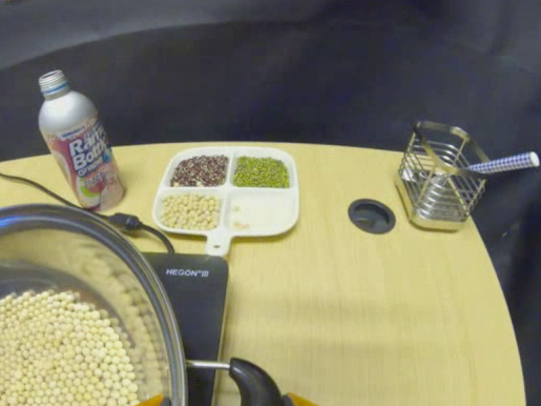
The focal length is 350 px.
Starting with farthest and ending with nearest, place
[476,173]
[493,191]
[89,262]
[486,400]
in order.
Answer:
1. [493,191]
2. [476,173]
3. [486,400]
4. [89,262]

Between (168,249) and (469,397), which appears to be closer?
(469,397)

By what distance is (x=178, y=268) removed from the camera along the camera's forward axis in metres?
0.252

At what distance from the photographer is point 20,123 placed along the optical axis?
50.5cm

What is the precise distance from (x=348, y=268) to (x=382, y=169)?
0.617ft

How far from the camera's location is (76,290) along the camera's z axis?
0.630ft

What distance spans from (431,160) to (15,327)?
0.395m

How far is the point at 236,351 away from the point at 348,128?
0.446 m

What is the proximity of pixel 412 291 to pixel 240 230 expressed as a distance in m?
0.179

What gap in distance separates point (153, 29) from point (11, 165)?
0.364m

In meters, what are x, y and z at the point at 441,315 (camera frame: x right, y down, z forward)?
(0.164, 0.106, 0.272)

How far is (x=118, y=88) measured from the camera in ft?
1.606

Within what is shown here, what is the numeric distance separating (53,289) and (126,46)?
42.8 cm

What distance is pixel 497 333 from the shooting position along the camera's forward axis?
0.254 metres

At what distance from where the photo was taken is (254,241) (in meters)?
0.331

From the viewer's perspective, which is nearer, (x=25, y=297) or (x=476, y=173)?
(x=25, y=297)

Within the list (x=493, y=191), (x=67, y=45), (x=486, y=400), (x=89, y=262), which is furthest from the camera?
(x=493, y=191)

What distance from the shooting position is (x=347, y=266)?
310 millimetres

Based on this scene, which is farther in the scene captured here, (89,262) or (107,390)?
(89,262)

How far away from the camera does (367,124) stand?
1.783 ft

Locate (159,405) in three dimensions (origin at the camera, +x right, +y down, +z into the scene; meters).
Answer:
(-0.042, 0.089, 0.106)

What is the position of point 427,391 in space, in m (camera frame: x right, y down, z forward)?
(0.137, 0.161, 0.215)

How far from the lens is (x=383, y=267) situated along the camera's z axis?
31.1 cm
